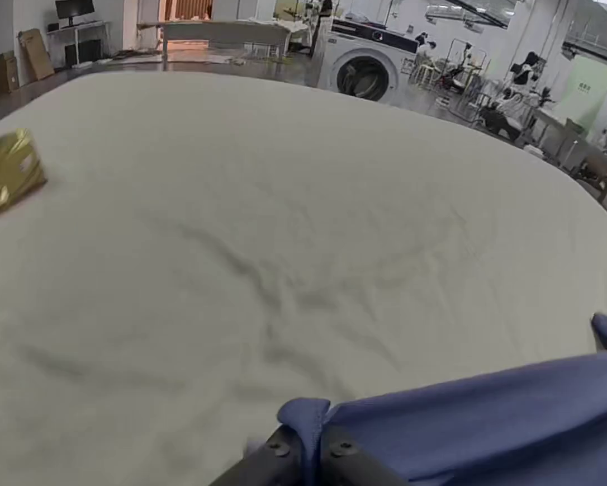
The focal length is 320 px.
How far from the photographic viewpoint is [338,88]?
6.514 ft

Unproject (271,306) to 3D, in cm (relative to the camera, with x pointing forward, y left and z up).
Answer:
(25.2, 2.6, -5.1)

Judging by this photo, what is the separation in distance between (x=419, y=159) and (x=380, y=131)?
133 millimetres

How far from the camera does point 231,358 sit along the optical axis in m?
0.209

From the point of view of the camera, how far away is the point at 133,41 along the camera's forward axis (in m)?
4.929

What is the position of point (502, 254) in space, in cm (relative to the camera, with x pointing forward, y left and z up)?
(39.8, -28.6, -0.8)

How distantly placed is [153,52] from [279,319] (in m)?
6.747

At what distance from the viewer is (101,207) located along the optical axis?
0.306m

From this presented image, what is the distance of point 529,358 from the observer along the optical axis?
0.259m

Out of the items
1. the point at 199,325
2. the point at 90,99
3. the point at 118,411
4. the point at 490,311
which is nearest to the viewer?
the point at 118,411

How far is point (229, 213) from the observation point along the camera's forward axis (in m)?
0.337

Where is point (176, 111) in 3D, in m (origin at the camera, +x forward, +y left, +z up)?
(0.574, 0.251, 0.269)

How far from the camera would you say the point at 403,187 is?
1.563 feet

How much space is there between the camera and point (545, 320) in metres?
0.309

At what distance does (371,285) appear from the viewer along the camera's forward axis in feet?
0.964

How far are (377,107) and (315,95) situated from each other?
195mm

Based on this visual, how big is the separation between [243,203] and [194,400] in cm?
22.8

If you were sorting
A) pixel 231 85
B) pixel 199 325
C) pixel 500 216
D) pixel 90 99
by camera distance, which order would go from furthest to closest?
pixel 231 85, pixel 90 99, pixel 500 216, pixel 199 325

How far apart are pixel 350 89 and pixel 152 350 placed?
2.261 meters

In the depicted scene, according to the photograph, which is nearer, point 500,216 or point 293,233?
point 293,233

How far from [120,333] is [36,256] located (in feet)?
0.456

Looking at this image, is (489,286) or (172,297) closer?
(172,297)

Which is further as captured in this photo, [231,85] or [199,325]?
[231,85]
